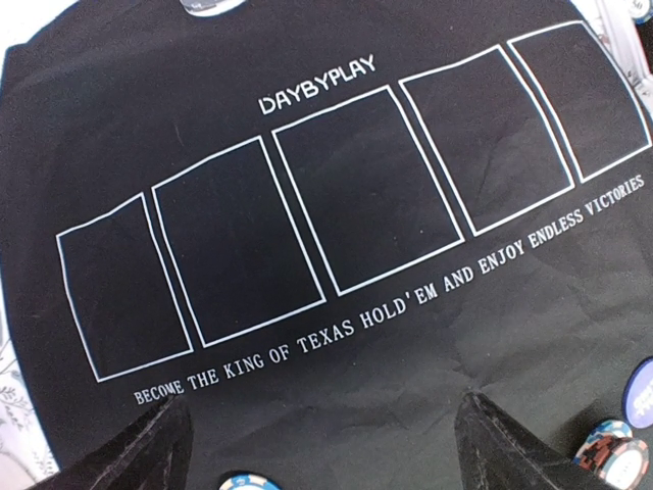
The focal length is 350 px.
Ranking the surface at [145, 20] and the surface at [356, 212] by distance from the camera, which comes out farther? surface at [145, 20]
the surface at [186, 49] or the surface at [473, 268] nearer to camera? surface at [473, 268]
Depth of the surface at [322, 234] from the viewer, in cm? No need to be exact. 17
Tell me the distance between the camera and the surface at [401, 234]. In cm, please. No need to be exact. 17
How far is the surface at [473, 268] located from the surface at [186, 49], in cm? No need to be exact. 22
